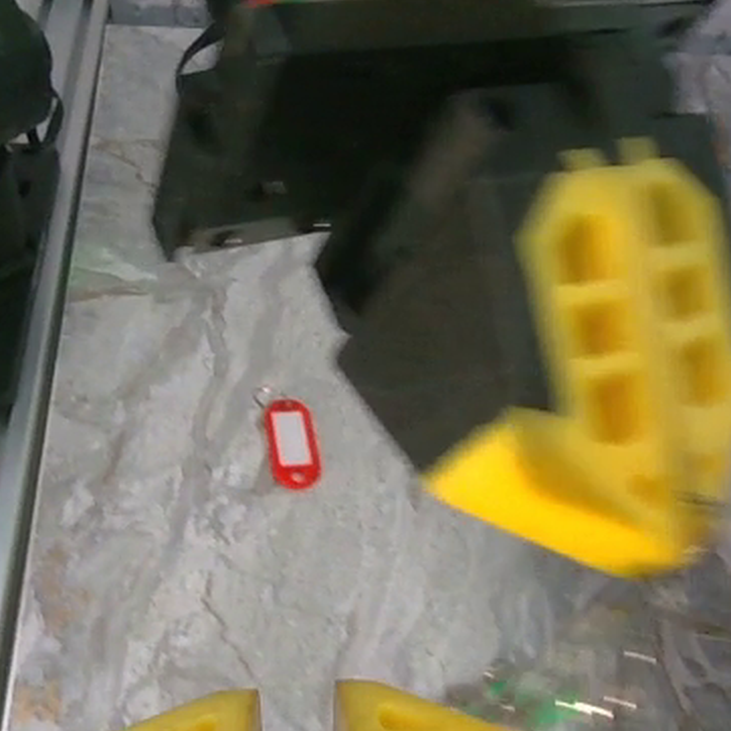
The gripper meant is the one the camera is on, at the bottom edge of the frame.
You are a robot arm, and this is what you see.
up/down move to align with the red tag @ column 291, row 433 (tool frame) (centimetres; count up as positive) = -8.9
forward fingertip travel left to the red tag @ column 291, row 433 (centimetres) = 26.4
